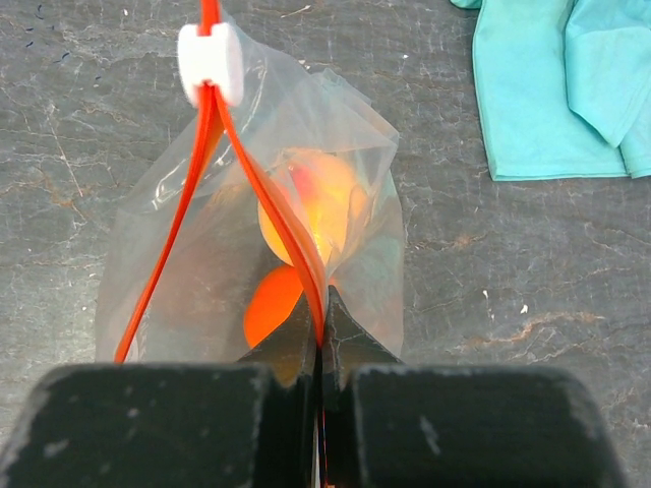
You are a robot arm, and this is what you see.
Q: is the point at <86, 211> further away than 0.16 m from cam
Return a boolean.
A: True
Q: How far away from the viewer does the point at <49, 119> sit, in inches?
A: 12.9 in.
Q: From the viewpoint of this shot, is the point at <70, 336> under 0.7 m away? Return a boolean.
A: True
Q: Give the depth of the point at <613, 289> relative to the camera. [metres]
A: 0.434 m.
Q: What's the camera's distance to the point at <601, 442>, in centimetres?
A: 3.1 cm.
